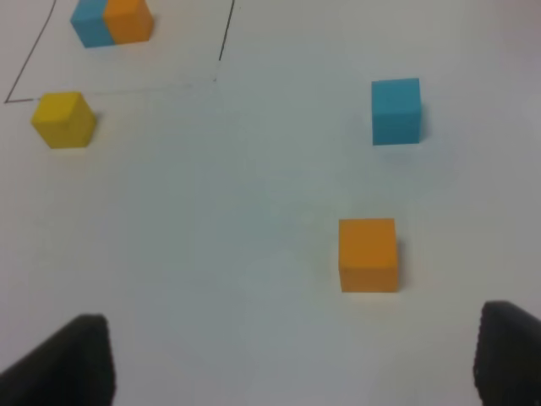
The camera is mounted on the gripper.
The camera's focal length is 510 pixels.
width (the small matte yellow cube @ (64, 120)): 0.059 metres
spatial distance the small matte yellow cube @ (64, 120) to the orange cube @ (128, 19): 0.164 metres
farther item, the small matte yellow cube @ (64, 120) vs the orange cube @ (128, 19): The orange cube
